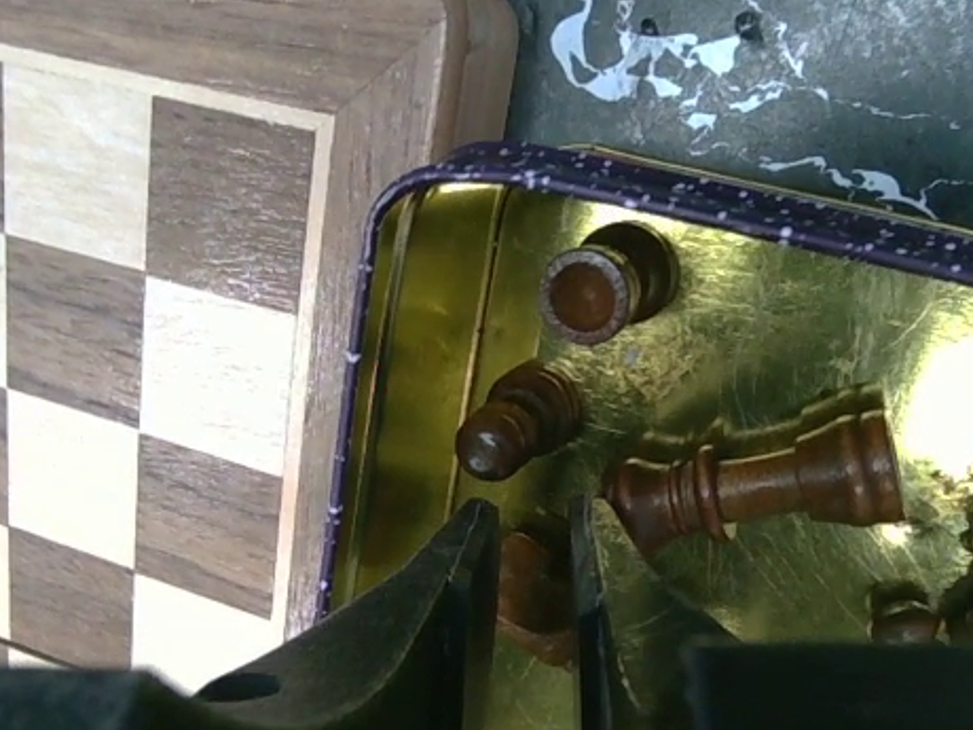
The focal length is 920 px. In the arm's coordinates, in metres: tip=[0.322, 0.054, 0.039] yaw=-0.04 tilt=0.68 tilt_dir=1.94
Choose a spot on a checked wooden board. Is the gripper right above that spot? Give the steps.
Checked wooden board: pixel (56, 121)
Spot straight below the gripper: (567, 479)
Gap right in the picture ≈ -0.085 m
Gap up in the picture ≈ 0.064 m
Picture right, in the arm's axes = (cos(yaw), sin(yaw)) = (cos(-0.04), sin(-0.04)) = (0.999, -0.040)
Picture up, in the arm's axes = (-sin(yaw), cos(yaw)) = (0.040, 0.999)
Move = gap right * picture right + gap up * picture up = -0.085 * (0.999, -0.040) + 0.064 * (0.040, 0.999) = (-0.082, 0.067) m
Goal = tip + move = (0.322, 0.054) + (-0.082, 0.067) = (0.240, 0.121) m
Distance to move = sqrt((-0.082)^2 + 0.067^2) = 0.106 m
Lined up (within 0.02 m)? 0.106 >= 0.02, so no
